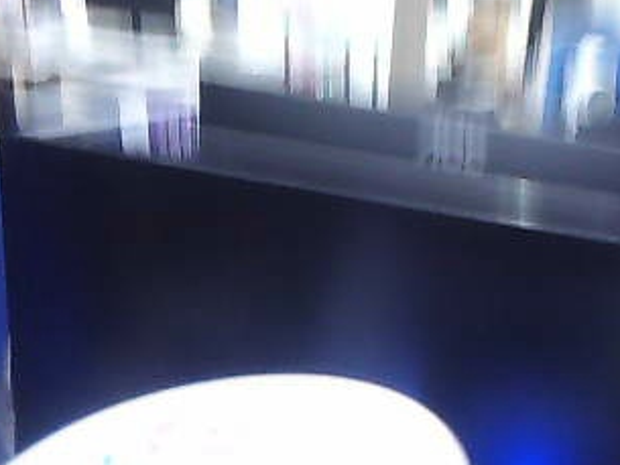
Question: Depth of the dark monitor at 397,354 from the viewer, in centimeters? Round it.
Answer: approximately 71 cm

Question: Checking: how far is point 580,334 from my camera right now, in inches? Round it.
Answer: approximately 25 in

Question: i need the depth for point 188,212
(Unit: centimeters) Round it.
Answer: approximately 77 cm

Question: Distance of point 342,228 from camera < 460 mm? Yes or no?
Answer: no

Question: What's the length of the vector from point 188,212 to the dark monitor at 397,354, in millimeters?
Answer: approximately 207 mm

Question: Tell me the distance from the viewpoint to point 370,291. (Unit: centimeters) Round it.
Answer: approximately 71 cm

